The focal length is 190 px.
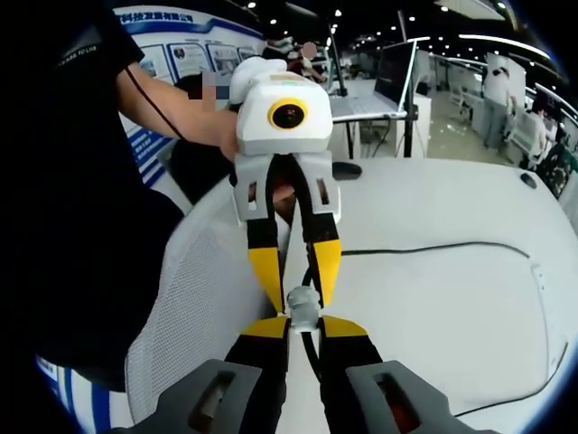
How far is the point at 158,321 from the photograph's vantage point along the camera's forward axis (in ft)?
0.56

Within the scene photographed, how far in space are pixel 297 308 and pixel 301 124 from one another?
0.417 feet

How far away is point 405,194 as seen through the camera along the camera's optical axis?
404 millimetres

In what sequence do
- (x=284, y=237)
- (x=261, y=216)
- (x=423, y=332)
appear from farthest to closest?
1. (x=284, y=237)
2. (x=423, y=332)
3. (x=261, y=216)

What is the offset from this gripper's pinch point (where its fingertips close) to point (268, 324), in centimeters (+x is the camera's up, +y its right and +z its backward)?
(0.8, -2.0, 3.3)

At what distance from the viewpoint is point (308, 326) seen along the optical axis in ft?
0.35

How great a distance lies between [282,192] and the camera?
186 mm

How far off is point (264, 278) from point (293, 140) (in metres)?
0.10

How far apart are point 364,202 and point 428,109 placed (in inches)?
68.49

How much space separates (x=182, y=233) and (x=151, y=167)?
4.338 feet

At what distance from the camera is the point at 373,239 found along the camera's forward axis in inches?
13.45

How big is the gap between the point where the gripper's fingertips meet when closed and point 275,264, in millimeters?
40

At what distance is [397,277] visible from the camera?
0.28 m

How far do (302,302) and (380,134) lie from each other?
2.69 m

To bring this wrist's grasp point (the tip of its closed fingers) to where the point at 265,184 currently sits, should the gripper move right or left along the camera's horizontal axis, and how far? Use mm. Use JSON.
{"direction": "left", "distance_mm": 30}

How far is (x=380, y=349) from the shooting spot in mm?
207

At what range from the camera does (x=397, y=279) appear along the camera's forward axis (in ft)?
0.90

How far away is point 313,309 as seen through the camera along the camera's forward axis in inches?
4.46

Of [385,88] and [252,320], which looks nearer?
[252,320]

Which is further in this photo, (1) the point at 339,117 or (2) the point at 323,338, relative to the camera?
(1) the point at 339,117

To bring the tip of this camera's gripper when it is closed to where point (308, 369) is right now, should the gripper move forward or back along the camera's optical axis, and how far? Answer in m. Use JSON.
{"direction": "forward", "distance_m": 0.084}

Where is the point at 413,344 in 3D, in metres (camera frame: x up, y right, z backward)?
(-0.171, 0.165, -0.195)

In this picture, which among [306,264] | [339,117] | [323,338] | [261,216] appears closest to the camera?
[323,338]

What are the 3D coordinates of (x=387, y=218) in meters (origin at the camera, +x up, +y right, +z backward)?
(0.013, 0.188, -0.368)

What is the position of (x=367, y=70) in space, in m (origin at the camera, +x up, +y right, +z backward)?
(3.594, 1.625, -3.160)

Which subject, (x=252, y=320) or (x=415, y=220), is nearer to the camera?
(x=252, y=320)

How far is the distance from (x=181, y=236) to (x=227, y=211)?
94mm
